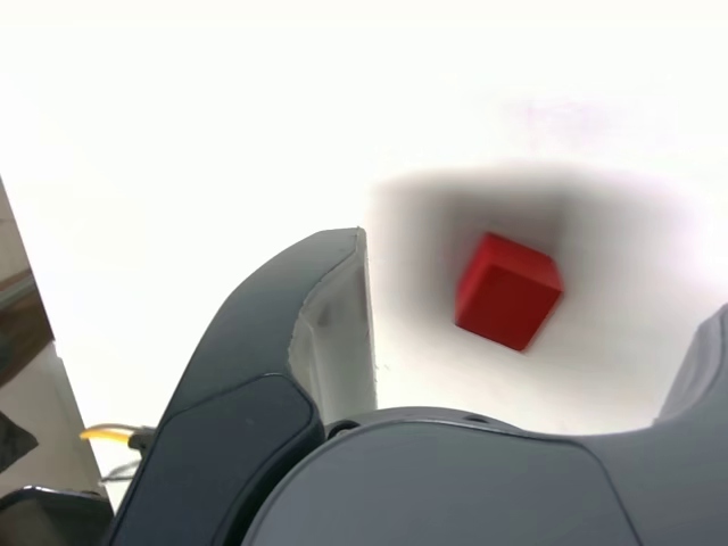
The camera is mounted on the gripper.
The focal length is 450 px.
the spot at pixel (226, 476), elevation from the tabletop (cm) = 19.8
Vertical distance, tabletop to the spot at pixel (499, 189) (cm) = 0.0
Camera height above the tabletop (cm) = 23.4
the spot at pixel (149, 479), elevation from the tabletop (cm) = 20.0
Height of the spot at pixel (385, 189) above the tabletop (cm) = 0.0
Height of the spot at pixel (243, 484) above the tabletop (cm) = 19.9
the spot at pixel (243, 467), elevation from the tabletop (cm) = 19.7
